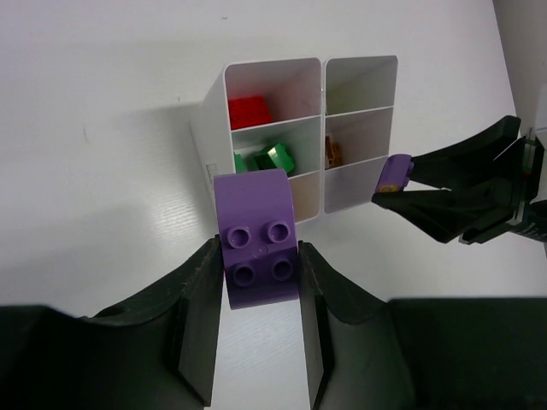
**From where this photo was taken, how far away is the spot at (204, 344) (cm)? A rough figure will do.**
10 cm.

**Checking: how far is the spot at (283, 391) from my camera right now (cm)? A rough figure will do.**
40 cm.

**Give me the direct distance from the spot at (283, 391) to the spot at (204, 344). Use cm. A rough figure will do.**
36 cm.

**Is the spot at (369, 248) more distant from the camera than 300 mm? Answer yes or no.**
Yes.

